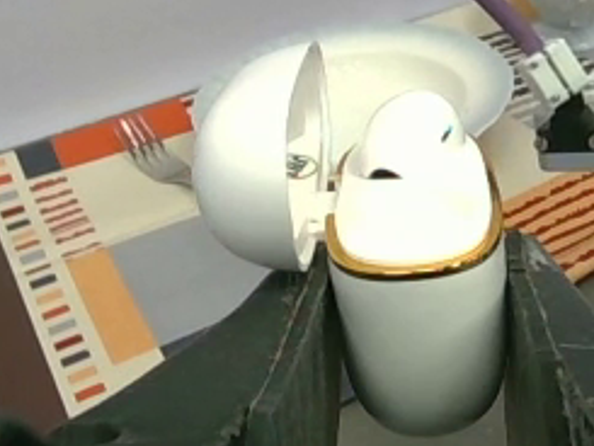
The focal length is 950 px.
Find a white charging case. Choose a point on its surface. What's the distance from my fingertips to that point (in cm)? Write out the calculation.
Where the fingertips would meet: pixel (423, 257), depth ≈ 14.9 cm
White charging case: pixel (408, 216), depth ≈ 11.8 cm
Forward = object depth − fingertip depth = 11.8 − 14.9 = -3.1 cm
Right of the fingertips ≈ -0.2 cm
Down from the fingertips ≈ -0.9 cm
Total distance = √(forward² + right² + down²) = √((-3.1)² + (-0.2)² + (-0.9)²) = 3.2 cm
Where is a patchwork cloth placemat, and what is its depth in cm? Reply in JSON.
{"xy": [83, 267], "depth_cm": 53.9}
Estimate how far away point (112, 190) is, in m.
0.60
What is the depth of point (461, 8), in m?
0.79
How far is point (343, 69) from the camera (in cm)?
68.0
